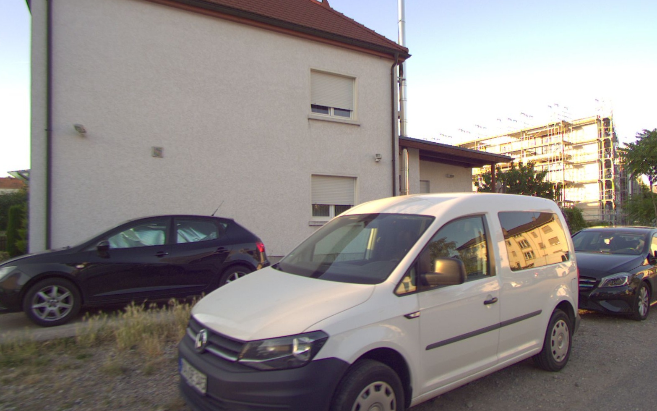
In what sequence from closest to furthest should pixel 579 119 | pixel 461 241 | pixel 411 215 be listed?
pixel 411 215, pixel 461 241, pixel 579 119

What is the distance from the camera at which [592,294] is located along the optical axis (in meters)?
6.34

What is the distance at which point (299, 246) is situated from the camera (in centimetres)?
422

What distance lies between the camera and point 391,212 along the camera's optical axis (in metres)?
3.68

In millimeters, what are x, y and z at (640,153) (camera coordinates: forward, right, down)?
(21450, 16259, -2568)

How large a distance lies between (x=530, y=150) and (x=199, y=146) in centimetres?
4808

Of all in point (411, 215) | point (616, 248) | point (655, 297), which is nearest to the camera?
point (411, 215)

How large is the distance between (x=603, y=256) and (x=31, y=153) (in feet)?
33.6

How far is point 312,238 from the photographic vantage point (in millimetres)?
4111

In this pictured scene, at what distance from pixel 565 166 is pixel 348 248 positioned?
4960 centimetres

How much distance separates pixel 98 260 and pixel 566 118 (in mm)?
47297

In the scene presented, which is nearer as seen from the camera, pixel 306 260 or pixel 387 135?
pixel 306 260

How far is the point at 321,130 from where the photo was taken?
10.8 meters

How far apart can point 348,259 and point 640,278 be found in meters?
5.53

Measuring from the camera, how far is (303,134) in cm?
1060

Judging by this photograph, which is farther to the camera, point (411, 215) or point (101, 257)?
point (101, 257)

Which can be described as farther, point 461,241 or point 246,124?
point 246,124

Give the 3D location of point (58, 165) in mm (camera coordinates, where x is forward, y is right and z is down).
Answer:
(8119, -5180, -741)

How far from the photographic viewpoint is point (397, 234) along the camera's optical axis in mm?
3270

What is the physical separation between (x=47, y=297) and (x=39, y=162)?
3693 mm

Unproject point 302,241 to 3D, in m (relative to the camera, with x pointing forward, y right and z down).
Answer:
(4.19, -0.26, 0.35)

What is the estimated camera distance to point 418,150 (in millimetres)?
13054

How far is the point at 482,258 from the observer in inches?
144
